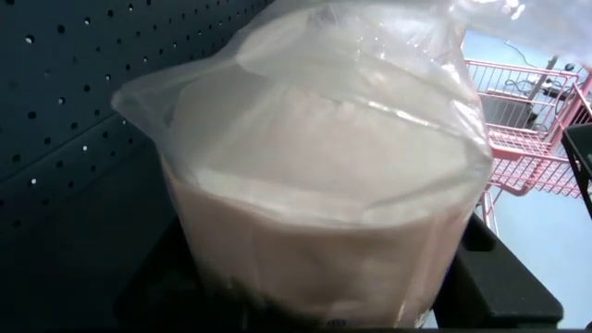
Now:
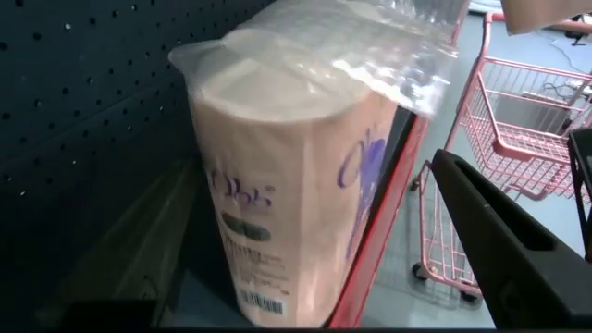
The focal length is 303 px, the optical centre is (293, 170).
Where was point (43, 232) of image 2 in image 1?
out of view
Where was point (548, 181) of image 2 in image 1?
[528, 177]
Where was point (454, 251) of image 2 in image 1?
hidden
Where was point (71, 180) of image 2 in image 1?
[16, 242]
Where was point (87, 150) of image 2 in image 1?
[36, 201]
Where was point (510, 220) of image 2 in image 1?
on the gripper
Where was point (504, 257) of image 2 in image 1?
on the gripper
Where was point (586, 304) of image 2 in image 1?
on the gripper
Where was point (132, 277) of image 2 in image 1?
on the gripper
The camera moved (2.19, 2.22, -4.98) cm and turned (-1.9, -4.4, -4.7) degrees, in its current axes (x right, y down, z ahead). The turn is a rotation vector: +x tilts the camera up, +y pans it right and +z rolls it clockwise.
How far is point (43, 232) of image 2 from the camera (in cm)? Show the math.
In image 1: out of view, so can't triangulate
Depth by eye ≈ 28.0 cm
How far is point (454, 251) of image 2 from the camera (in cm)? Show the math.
In image 1: hidden, so can't triangulate
Depth by eye ≈ 128.3 cm
